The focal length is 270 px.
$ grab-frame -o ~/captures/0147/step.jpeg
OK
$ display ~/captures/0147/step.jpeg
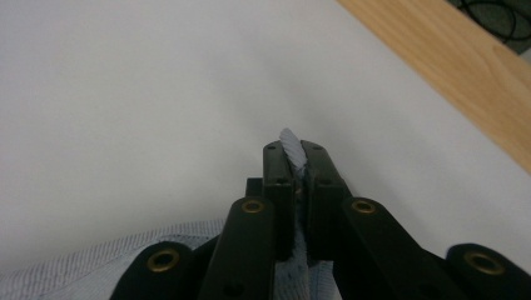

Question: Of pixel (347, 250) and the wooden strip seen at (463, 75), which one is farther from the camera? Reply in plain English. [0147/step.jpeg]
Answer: The wooden strip seen at (463, 75), I'd say.

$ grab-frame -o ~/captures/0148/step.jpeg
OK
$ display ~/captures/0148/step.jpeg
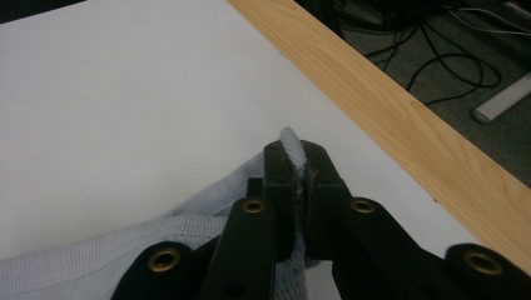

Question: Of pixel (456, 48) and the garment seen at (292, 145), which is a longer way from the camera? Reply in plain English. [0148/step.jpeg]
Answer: Pixel (456, 48) is the farther one.

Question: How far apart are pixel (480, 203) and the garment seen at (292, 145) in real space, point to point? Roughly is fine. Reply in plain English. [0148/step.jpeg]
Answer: 22 cm

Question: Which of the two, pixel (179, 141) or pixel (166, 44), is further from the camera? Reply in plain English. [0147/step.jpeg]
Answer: pixel (166, 44)

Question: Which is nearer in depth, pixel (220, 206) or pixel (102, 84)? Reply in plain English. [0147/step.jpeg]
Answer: Looks like pixel (220, 206).

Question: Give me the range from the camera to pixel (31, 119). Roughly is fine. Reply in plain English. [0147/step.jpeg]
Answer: It's about 14 cm away.

